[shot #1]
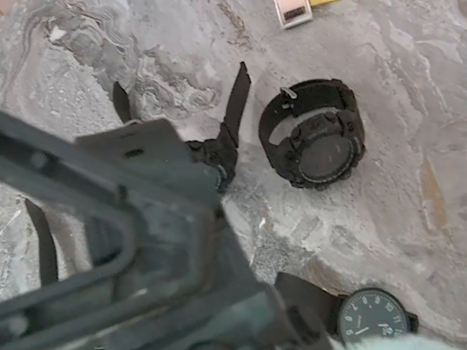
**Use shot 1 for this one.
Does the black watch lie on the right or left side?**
right

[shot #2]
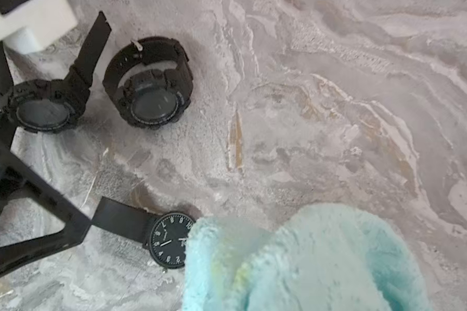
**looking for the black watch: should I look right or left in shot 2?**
left

